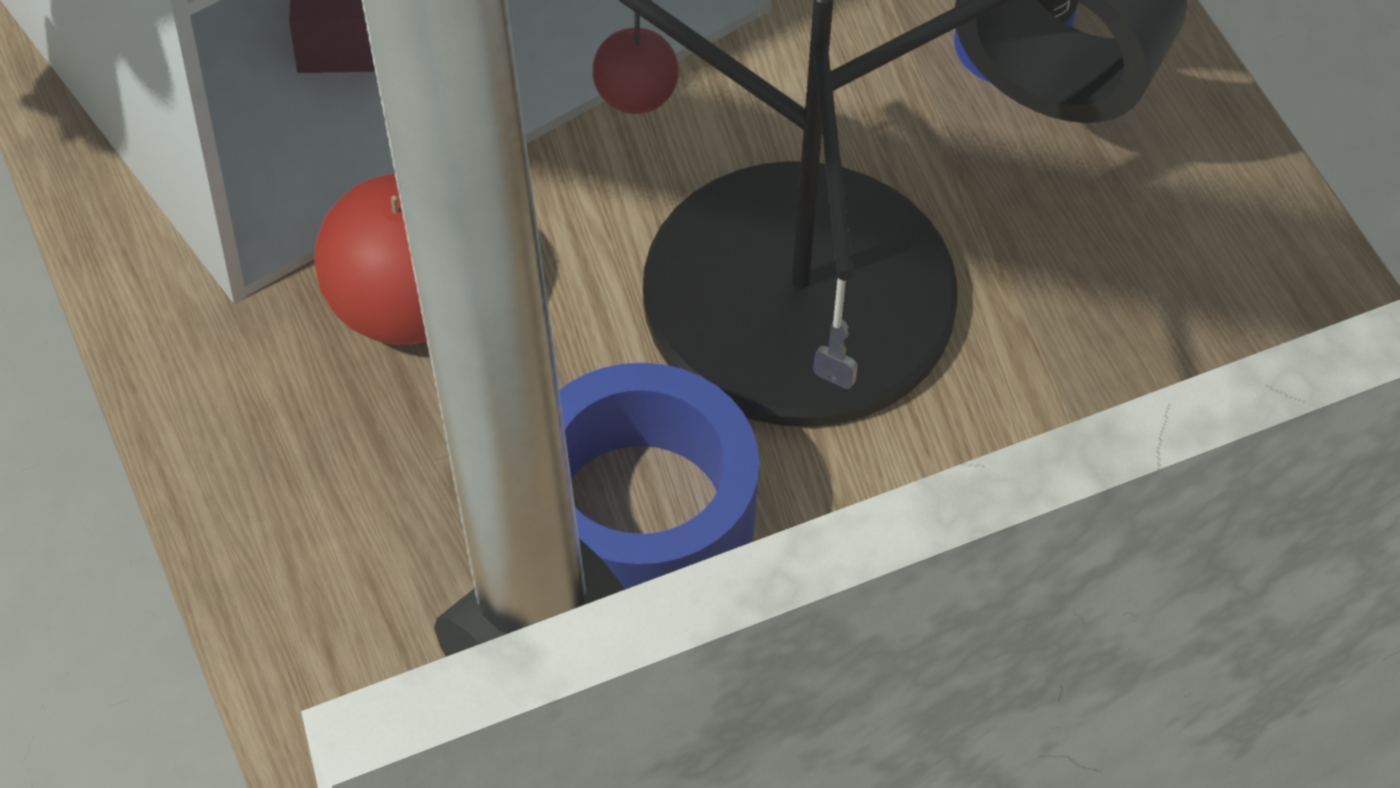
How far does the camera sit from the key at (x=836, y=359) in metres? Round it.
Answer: 1.2 m
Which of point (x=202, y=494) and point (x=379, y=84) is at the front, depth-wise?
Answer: Point (x=379, y=84)
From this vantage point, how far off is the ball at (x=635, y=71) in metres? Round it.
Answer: 1.3 m
